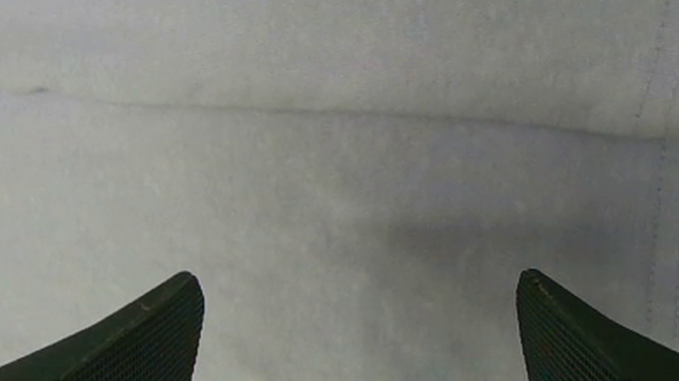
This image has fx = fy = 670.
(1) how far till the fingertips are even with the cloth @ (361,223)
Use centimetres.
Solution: The cloth @ (361,223): 3.2 centimetres.
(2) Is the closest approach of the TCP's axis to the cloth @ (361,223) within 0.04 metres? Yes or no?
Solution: yes
